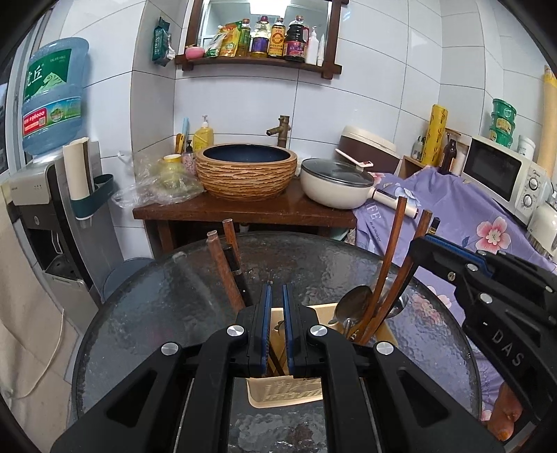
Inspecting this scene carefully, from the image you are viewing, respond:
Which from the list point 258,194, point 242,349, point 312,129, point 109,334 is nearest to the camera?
point 242,349

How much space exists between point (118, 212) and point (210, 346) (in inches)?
34.81

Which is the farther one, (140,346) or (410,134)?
(410,134)

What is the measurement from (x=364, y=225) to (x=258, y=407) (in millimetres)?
667

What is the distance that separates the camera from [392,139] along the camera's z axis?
39.92 inches

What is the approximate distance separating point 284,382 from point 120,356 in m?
0.291

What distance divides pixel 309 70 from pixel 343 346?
3.598 feet

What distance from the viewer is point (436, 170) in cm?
82.6

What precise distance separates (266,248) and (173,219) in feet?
1.180

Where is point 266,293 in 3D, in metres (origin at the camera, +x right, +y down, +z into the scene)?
(-0.006, 0.030, 0.105)

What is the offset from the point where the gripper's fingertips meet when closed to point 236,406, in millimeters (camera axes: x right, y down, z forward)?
(-57, 200, 89)

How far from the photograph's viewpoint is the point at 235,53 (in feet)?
2.156

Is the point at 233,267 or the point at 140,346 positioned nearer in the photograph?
the point at 233,267

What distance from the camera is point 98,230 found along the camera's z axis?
0.599 meters

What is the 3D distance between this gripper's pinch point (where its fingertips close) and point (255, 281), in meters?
0.313

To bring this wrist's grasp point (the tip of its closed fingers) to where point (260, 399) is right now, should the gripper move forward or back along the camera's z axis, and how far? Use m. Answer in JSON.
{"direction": "forward", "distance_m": 0.063}

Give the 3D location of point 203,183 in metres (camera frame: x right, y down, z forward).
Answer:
(-0.270, -0.182, 0.720)

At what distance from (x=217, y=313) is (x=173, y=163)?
0.615 m

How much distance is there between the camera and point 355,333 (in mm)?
197

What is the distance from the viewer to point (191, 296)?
37.6 cm

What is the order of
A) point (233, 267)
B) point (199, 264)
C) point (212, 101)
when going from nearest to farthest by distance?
1. point (233, 267)
2. point (199, 264)
3. point (212, 101)

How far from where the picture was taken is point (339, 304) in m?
0.199

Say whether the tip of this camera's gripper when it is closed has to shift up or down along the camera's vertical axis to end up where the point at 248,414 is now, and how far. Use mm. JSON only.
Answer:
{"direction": "down", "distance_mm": 208}

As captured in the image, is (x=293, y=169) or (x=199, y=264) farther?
(x=293, y=169)

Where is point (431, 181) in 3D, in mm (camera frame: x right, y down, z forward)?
(752, -262, 829)

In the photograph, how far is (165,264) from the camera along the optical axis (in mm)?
434

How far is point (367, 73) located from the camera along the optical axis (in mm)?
802
